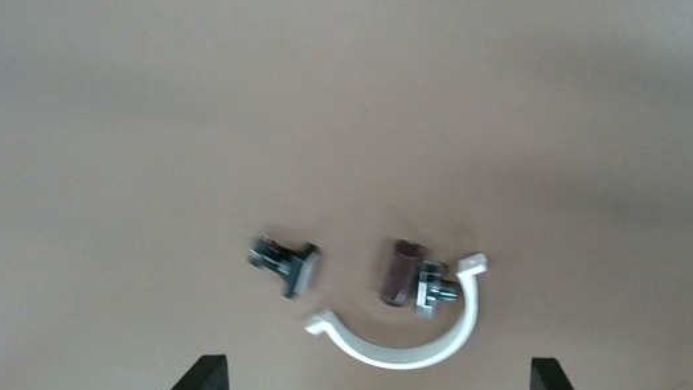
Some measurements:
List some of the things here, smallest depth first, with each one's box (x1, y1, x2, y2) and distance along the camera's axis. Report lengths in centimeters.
dark brown cylinder: [380, 241, 427, 307], 49.2 cm
black metal bolt: [249, 237, 321, 299], 50.1 cm
black metal bolt: [417, 260, 459, 319], 50.9 cm
white curved plastic handle: [306, 254, 487, 370], 53.2 cm

